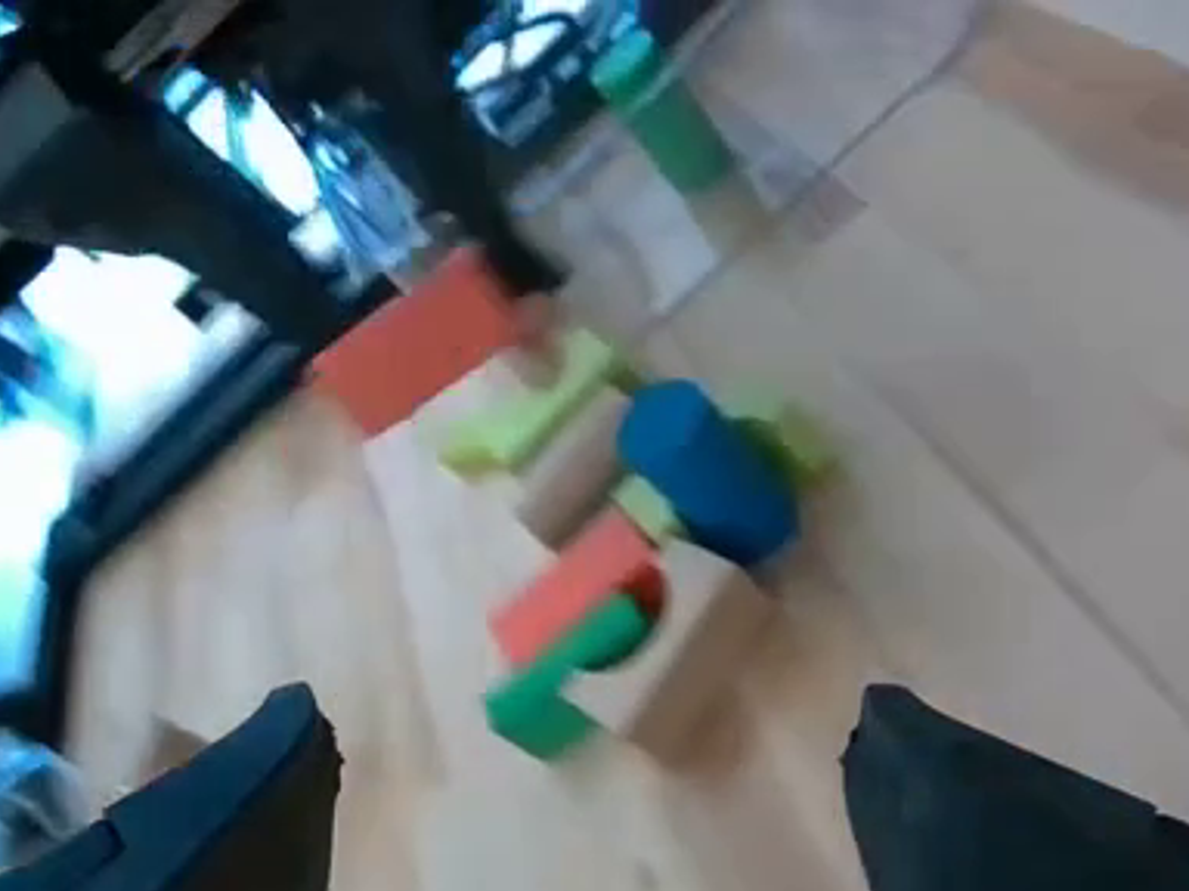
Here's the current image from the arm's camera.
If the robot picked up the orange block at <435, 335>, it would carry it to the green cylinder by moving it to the right in the frame.
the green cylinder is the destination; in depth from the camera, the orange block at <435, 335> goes farther
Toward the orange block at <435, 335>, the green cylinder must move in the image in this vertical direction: down.
